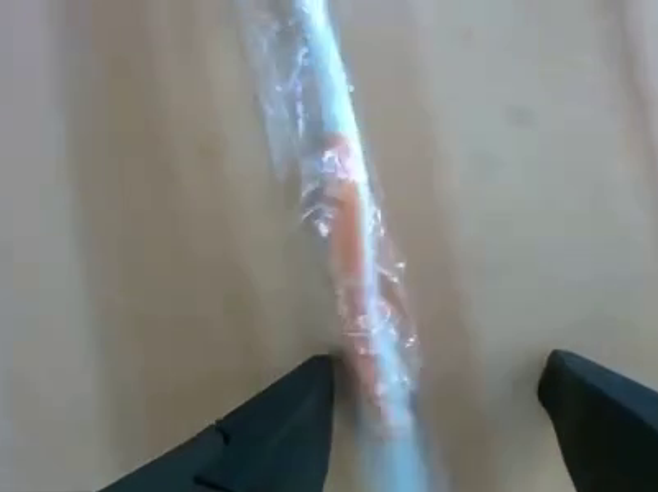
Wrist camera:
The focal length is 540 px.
* **gripper translation to the toothbrush at (342, 214) (millimeters):** 21 left / 35 up / 3 back
